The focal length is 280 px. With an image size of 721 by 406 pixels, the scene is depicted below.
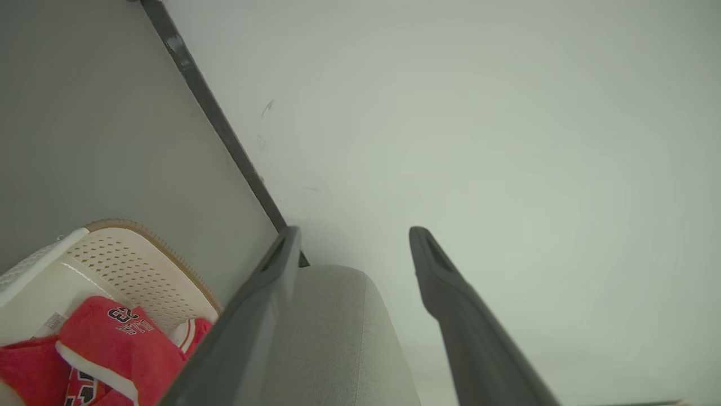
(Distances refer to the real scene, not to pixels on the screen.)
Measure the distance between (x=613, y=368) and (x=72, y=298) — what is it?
1937 millimetres

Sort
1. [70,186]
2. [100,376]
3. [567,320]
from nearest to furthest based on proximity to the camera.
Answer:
[100,376] → [70,186] → [567,320]

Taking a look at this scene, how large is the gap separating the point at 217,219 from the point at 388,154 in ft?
1.687

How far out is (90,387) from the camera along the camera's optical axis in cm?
34.9

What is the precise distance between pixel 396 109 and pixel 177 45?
0.560 meters

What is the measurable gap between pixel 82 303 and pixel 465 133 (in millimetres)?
854

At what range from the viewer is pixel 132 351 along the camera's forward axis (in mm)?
375

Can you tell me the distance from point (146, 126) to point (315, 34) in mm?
433

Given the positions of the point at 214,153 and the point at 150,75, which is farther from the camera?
the point at 214,153

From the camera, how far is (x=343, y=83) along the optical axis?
67.7cm

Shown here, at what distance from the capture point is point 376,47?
2.075 ft

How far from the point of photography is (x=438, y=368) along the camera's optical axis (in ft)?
3.960

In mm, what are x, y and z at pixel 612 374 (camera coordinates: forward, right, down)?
(1248, 1226, 772)

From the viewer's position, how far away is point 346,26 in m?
0.612

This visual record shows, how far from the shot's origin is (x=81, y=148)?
1.476 ft

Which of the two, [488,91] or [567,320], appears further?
[567,320]

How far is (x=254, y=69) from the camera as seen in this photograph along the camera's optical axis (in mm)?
666

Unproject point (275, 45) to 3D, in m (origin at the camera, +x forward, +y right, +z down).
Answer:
(0.637, -0.203, -0.407)

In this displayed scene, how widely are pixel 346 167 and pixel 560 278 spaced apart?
847mm

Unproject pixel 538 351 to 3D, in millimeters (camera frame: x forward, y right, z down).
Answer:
(1184, 791, 604)

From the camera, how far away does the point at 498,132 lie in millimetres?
712

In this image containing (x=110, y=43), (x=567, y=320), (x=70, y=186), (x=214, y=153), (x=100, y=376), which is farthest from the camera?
(x=567, y=320)

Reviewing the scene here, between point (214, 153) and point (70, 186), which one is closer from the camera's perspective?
point (70, 186)
